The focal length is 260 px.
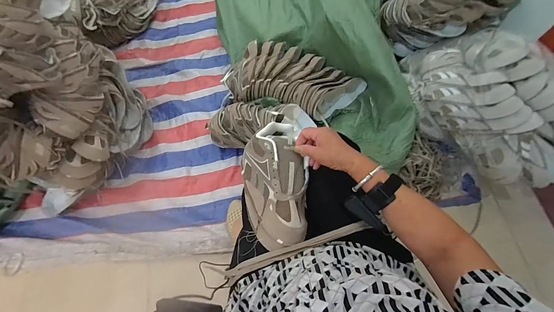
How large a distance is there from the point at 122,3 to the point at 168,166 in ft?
2.450

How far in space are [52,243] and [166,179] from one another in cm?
41.3

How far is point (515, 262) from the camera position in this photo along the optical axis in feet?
2.990

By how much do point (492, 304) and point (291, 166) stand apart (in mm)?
338

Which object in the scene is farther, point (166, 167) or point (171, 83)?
point (171, 83)

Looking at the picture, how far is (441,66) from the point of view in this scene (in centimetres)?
83.1

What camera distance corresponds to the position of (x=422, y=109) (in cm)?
88.7

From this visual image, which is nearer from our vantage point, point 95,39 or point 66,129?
point 66,129

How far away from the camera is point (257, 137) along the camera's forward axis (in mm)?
523

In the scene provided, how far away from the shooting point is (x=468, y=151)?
854mm

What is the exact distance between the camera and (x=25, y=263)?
0.886 metres

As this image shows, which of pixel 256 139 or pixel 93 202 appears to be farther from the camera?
pixel 93 202

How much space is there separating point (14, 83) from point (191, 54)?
68.6cm

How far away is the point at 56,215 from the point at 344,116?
1.100 metres

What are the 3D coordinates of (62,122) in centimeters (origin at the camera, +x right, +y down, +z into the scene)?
(-59.0, -9.1, 70.9)

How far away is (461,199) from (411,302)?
0.833m

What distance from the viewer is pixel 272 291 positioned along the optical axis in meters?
0.419

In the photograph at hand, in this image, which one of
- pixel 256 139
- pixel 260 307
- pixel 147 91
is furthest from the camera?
pixel 147 91

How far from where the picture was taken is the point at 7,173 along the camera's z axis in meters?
0.681

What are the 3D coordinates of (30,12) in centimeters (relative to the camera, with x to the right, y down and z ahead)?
(-63.2, -36.7, 65.8)

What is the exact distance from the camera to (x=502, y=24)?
891 millimetres

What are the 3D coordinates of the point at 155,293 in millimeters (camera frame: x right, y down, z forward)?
(-411, 464, 868)

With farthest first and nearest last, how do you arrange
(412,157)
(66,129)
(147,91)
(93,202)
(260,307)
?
(147,91) → (93,202) → (412,157) → (66,129) → (260,307)
